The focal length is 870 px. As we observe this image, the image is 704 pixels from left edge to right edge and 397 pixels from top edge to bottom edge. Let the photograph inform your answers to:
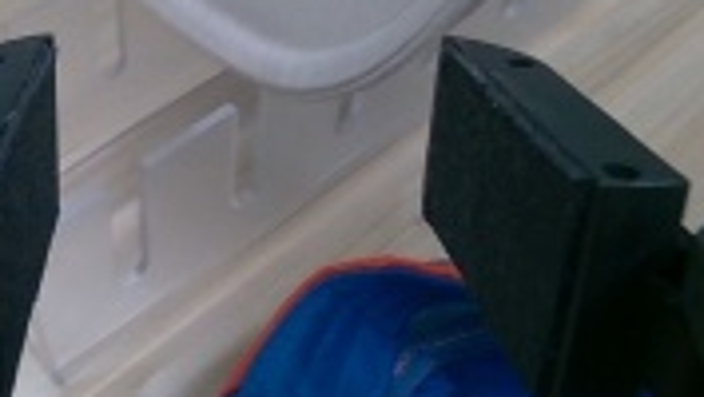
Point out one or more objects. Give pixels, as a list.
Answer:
- clear rack (184, 184)

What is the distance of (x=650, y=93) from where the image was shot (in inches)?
12.58

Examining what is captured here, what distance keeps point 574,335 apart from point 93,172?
21.3 cm

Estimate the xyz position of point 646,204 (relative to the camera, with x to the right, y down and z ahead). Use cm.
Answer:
(2.5, 0.0, 8.3)

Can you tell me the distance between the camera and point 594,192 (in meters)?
0.08

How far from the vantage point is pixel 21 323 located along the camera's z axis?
0.282 feet

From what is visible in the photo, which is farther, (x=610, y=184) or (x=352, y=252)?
(x=352, y=252)

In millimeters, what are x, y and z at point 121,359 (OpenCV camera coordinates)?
(-65, 45, 240)

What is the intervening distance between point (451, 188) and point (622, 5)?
0.26 m

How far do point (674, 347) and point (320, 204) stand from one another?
0.20 meters

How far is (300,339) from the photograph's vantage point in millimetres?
197

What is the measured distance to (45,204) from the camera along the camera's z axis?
9.7 cm

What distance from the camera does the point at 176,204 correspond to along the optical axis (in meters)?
0.22

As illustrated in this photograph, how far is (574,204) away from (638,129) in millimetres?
239

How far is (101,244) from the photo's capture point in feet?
0.67

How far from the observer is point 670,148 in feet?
1.00

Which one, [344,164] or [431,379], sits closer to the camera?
[431,379]

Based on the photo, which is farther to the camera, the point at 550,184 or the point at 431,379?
the point at 431,379
